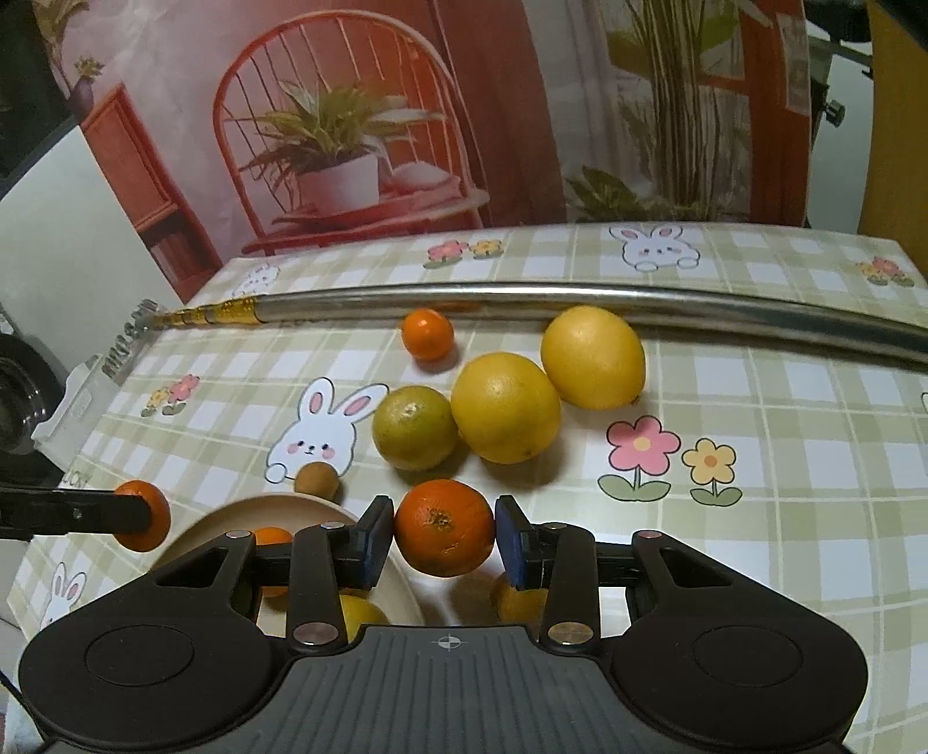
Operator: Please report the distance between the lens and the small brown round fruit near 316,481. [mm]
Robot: 260 mm
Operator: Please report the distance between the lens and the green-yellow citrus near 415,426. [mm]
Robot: 248 mm
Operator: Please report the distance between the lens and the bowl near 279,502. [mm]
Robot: 248 mm
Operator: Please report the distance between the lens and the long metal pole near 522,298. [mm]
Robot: 319 mm
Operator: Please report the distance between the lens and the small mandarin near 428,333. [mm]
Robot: 319 mm
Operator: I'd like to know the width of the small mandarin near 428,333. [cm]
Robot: 4.0 cm
